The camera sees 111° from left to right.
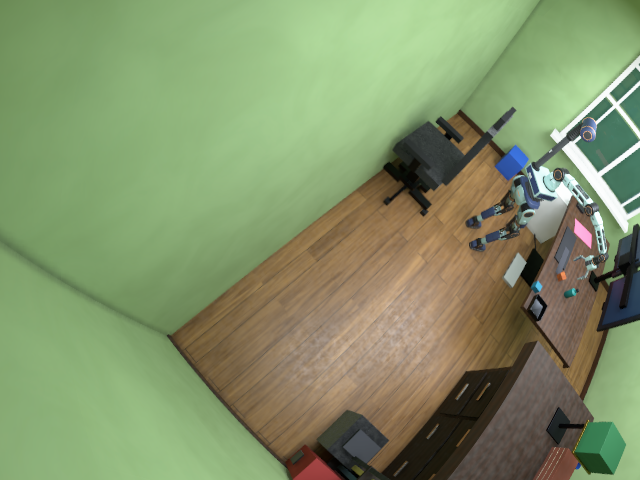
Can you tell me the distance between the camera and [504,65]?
2.878 m

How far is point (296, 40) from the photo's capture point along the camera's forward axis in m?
0.784

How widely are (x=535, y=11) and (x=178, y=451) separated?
404.5cm

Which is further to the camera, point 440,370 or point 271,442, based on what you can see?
point 440,370

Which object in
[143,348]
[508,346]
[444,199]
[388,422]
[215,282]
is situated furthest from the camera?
[444,199]

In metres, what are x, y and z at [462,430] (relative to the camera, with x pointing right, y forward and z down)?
(0.929, 1.775, 1.242)

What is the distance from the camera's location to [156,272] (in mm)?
1260

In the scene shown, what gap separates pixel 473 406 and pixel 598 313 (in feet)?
9.049

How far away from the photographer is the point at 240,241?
176.7cm

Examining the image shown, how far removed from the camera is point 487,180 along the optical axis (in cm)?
339.9

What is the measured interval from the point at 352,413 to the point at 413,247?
1500 millimetres

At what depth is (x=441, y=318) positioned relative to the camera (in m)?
2.635

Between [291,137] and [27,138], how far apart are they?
958 mm

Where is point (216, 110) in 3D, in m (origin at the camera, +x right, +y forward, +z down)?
(-0.273, 0.799, -0.342)

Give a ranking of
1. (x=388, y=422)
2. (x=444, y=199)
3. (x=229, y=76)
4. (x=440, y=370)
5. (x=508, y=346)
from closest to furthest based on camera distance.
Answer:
(x=229, y=76), (x=388, y=422), (x=440, y=370), (x=508, y=346), (x=444, y=199)

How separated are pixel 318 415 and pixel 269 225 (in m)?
1.392

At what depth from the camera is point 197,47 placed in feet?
1.901

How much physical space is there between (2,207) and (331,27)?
0.956 meters

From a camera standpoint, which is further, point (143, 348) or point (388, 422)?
point (388, 422)

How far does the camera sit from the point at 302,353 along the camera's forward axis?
2.305 metres

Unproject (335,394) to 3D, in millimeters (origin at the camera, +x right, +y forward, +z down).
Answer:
(113, 2233, 1126)

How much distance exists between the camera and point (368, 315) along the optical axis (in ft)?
8.264

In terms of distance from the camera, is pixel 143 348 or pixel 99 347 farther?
pixel 143 348
